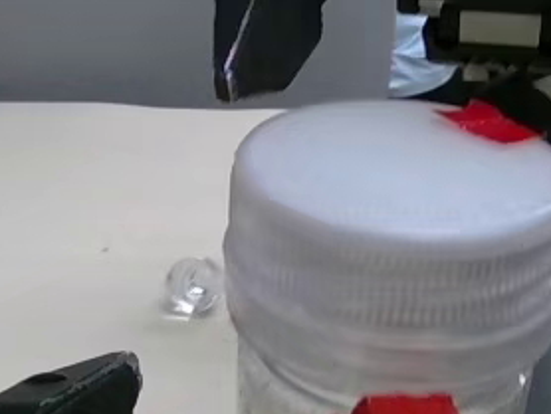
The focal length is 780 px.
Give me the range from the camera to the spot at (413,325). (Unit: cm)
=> About 7 centimetres from the camera.
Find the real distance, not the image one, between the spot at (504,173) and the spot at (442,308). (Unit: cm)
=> Roughly 2 centimetres.
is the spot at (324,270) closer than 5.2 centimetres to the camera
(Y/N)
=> N
